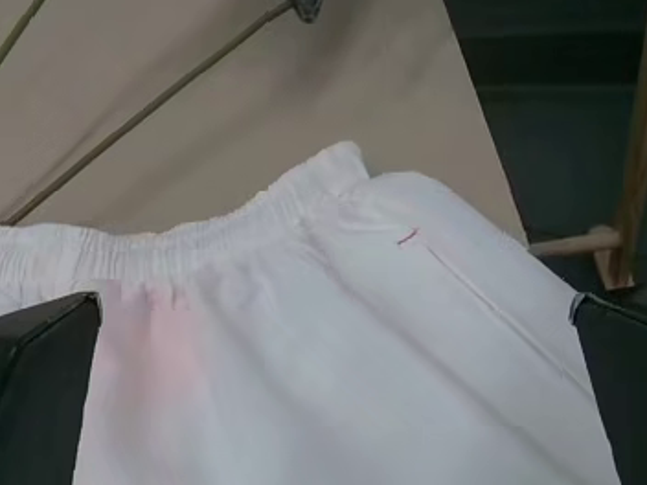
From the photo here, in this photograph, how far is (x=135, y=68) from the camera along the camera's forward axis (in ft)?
1.432

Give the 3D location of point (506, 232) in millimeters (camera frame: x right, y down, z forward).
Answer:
(71, -4, 288)

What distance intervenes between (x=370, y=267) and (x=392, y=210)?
29 mm

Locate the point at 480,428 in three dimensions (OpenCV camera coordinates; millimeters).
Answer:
(49, 59, 229)

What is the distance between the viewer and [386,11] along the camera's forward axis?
1.403 feet

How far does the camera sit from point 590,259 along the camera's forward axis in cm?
126.6

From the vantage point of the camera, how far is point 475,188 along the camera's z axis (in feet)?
1.021

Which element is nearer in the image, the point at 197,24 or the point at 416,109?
the point at 416,109

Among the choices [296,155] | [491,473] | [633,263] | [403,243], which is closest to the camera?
[491,473]

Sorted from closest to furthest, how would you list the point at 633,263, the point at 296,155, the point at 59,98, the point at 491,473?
the point at 491,473 < the point at 296,155 < the point at 59,98 < the point at 633,263

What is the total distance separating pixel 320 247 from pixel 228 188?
0.069 meters

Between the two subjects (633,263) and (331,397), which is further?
(633,263)

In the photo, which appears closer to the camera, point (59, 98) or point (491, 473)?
point (491, 473)

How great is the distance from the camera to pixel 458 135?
33.8 centimetres

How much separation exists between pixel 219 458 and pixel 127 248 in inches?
4.48

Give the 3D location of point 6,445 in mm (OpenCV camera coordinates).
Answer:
(-31, 20, 67)

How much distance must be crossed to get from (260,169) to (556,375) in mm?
172

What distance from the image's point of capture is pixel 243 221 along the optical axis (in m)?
0.310

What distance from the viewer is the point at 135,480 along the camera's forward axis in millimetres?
236

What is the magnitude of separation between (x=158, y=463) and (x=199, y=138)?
186 mm

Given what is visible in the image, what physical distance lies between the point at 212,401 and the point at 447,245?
107 mm

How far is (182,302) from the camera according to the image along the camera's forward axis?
28.7 centimetres

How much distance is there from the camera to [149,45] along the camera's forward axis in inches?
17.81
